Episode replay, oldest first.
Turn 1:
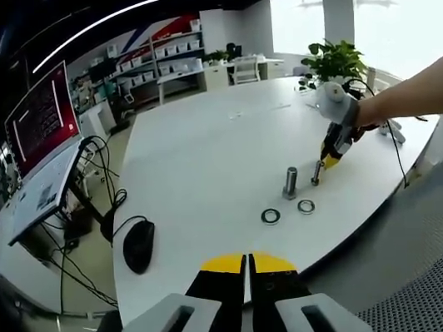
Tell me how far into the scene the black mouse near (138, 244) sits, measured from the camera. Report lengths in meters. 0.277 m.
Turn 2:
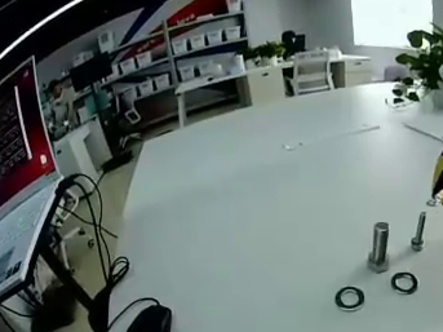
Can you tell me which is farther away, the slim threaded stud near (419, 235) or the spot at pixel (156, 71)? The spot at pixel (156, 71).
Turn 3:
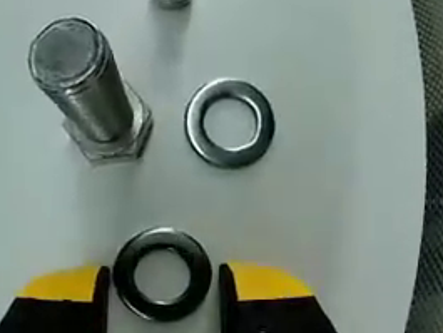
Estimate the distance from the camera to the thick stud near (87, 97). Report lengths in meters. 0.079 m.
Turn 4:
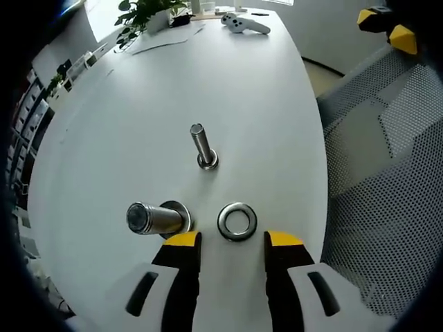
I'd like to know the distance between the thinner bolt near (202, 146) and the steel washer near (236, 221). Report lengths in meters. 0.074 m.
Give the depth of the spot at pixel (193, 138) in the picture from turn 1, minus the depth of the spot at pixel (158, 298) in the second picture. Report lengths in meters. 0.246 m.
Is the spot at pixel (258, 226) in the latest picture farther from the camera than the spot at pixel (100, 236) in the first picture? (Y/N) N.
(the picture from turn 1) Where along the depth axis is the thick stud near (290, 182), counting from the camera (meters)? 0.314 m.
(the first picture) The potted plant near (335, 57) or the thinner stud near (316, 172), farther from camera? The potted plant.
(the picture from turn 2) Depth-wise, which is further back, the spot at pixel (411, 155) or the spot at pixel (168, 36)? The spot at pixel (168, 36).
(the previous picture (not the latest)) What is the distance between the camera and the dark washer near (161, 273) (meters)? 0.131 m.
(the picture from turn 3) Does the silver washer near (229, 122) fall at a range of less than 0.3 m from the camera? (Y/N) Y.
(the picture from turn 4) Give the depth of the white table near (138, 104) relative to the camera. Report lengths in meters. 0.195 m.
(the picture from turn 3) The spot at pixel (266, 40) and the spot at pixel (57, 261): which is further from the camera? The spot at pixel (266, 40).
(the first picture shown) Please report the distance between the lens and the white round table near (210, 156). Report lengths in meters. 0.506 m.
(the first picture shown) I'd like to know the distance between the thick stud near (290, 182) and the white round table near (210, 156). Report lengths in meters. 0.257 m.
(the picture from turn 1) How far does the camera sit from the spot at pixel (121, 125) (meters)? 3.620 m.
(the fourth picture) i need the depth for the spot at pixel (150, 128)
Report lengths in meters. 0.173 m.
